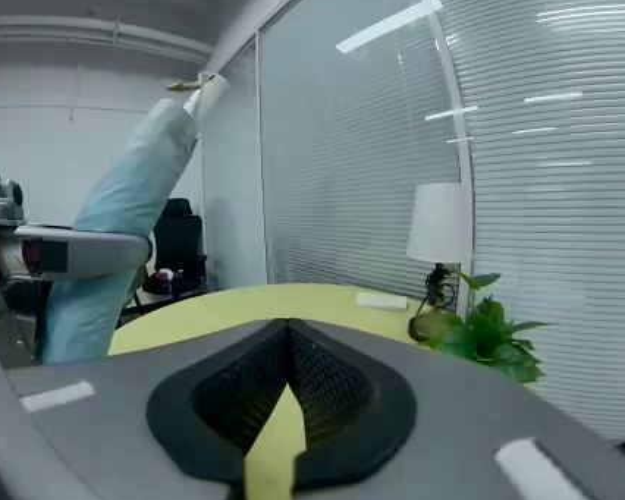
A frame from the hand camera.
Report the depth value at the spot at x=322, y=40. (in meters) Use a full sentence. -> The spot at x=322, y=40 sits 0.806 meters from the camera.
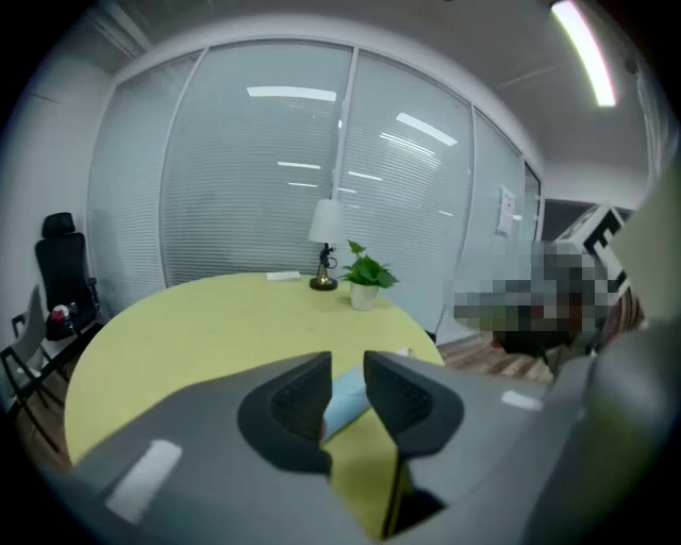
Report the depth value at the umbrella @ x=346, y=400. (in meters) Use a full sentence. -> The umbrella @ x=346, y=400 sits 0.189 meters from the camera.
